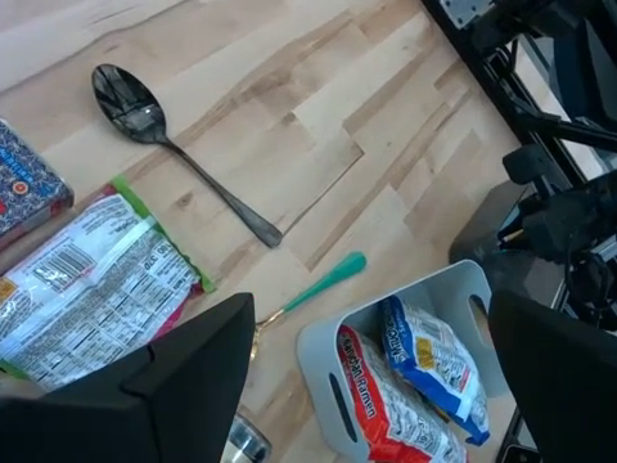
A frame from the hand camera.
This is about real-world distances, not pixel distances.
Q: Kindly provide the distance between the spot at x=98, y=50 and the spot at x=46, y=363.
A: about 0.253 meters
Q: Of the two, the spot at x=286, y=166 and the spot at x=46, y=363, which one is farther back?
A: the spot at x=286, y=166
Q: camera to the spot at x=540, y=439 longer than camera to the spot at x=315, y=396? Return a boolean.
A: false
